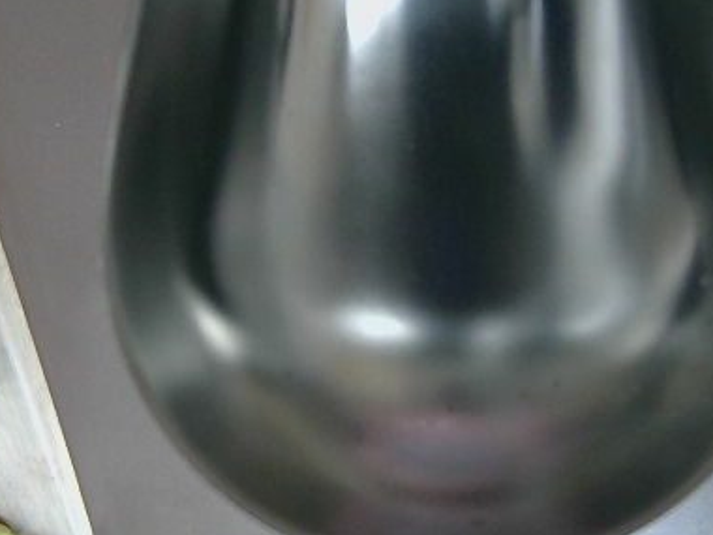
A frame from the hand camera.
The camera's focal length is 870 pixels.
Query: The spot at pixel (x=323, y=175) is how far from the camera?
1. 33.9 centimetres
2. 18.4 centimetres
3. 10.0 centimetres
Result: 3.
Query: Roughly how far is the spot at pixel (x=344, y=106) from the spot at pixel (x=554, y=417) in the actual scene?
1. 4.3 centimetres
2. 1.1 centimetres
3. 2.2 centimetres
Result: 1.
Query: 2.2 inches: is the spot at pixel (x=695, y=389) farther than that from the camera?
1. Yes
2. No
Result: 1.
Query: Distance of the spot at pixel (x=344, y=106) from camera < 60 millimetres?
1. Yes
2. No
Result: 2.
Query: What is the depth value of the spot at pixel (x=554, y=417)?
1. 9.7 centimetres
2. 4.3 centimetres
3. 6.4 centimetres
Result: 1.
